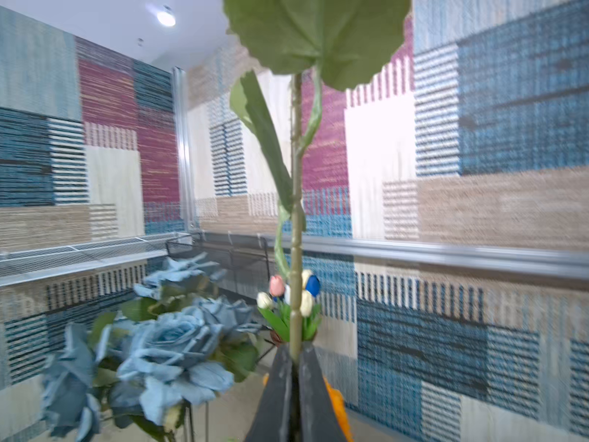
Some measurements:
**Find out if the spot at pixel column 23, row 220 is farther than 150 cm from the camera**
no

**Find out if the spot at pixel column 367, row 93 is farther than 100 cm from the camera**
no

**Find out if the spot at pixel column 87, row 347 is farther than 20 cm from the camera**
yes

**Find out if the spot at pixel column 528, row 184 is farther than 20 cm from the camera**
yes

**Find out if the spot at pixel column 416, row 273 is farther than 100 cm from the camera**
no

